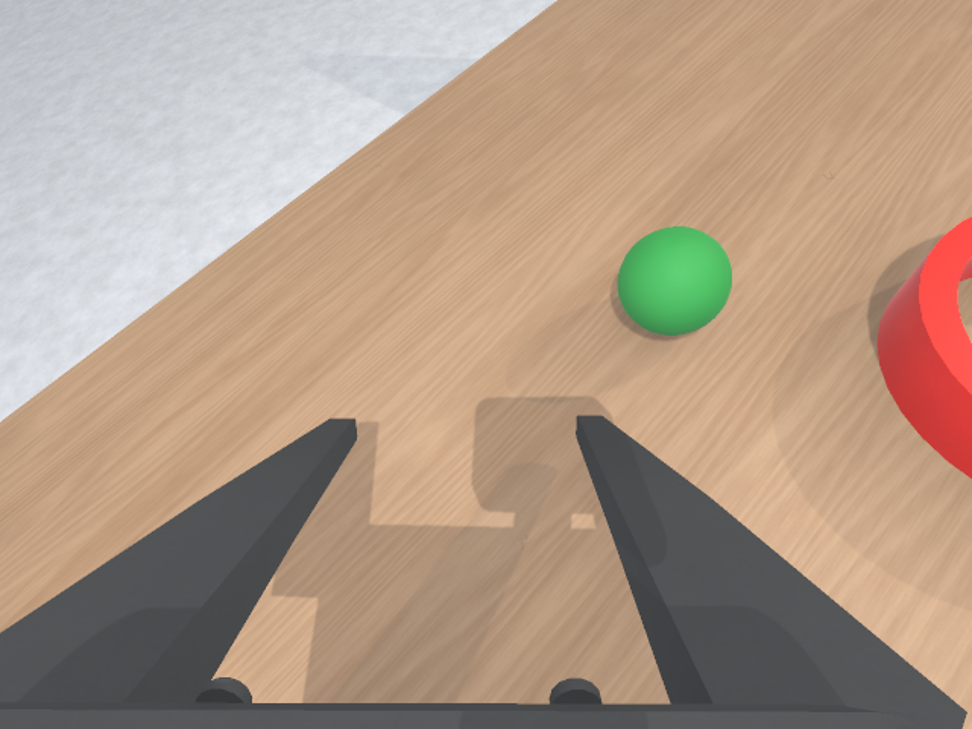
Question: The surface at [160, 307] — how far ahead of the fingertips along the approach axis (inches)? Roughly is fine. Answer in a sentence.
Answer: Along the gripper's pointing direction, the surface at [160, 307] lies ahead of the fingertips by 3 inches.

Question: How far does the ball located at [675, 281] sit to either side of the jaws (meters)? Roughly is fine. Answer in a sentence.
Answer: Laterally, the ball located at [675, 281] lies away from the gripper tips by 0.06 meters right.

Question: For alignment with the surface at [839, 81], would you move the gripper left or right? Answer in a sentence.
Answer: In the photo, the surface at [839, 81] is found to the right of the gripper.

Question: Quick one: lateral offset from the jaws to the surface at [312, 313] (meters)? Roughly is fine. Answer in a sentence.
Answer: The sideways correction needed to align the end effector with the surface at [312, 313] is 0.07 meters left.

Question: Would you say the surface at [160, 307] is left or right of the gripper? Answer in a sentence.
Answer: Aligning the TCP with the surface at [160, 307] requires a shift to the left.

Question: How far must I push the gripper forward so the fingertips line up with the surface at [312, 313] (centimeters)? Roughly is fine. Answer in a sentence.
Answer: In the gripper's forward direction, the gap from the tips to the surface at [312, 313] measures 7 centimeters.

